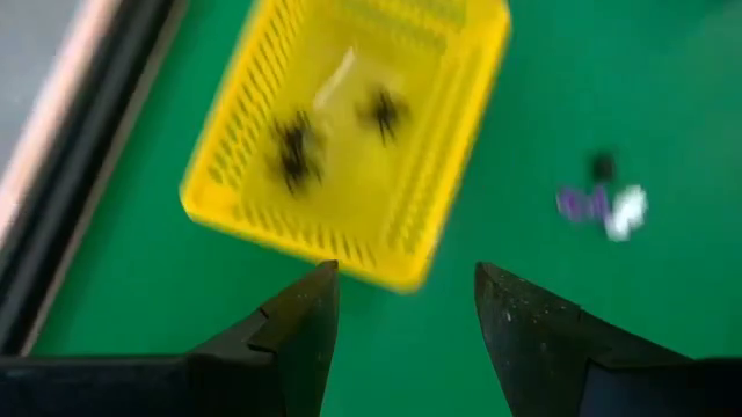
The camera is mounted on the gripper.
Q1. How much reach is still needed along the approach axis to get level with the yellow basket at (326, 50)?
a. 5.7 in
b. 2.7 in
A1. a. 5.7 in

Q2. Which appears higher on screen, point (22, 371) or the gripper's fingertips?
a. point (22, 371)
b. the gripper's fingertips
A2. b. the gripper's fingertips

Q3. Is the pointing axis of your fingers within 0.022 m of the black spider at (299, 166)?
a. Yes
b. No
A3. b. No

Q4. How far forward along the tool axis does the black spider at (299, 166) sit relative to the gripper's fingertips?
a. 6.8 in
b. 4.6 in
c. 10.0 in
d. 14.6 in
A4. b. 4.6 in

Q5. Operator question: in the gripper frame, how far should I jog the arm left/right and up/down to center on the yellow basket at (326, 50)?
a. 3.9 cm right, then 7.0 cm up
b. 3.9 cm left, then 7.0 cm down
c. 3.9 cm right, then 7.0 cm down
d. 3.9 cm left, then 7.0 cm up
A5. d. 3.9 cm left, then 7.0 cm up

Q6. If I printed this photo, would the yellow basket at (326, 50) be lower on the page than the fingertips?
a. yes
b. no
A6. b. no

